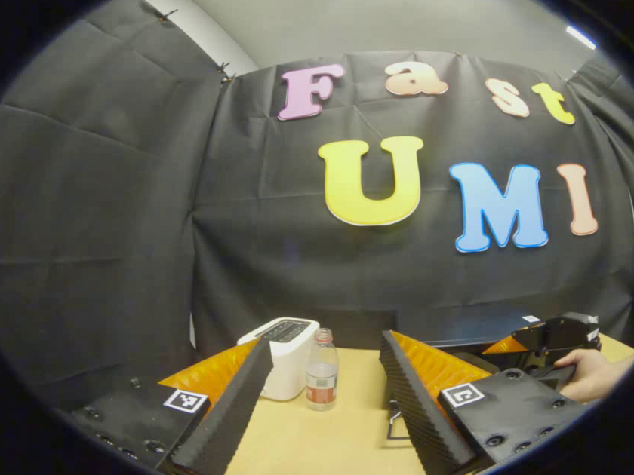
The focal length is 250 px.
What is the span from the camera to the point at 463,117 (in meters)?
0.689

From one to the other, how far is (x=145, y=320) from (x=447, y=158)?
1167 mm

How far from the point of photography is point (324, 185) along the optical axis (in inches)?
31.22

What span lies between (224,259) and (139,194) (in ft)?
1.344

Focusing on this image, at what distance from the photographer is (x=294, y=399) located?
1.466 ft

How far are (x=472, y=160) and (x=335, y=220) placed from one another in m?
0.547

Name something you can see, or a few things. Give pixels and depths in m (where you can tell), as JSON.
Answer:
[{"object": "white appliance", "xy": [287, 357], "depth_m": 0.423}, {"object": "clear bottle", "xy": [321, 372]}, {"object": "wooden table", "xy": [317, 445]}]

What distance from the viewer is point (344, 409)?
1.336ft

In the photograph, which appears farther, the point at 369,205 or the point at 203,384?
the point at 369,205

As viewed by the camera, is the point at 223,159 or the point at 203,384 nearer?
the point at 203,384

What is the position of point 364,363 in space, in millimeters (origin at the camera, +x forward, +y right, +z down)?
(628, 144, 435)

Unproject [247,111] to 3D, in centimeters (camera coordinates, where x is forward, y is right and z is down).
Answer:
(96.0, -33.0, -67.4)

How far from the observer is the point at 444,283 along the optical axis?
0.662 metres

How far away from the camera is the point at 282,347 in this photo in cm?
43.9

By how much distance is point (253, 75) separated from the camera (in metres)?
1.025

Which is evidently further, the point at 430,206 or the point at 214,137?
the point at 214,137

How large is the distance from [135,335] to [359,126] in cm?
112.8

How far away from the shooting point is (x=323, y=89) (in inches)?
34.89
